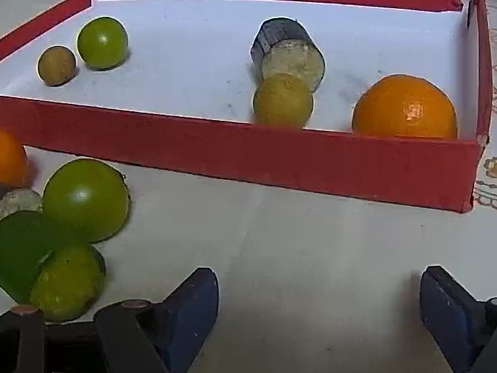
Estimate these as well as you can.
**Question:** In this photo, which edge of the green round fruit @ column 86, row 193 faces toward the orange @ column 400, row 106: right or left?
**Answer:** Right.

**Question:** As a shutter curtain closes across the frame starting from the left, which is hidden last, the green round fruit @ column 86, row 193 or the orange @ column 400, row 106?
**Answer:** The orange.

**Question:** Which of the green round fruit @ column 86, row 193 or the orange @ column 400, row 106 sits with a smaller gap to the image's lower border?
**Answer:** The green round fruit.

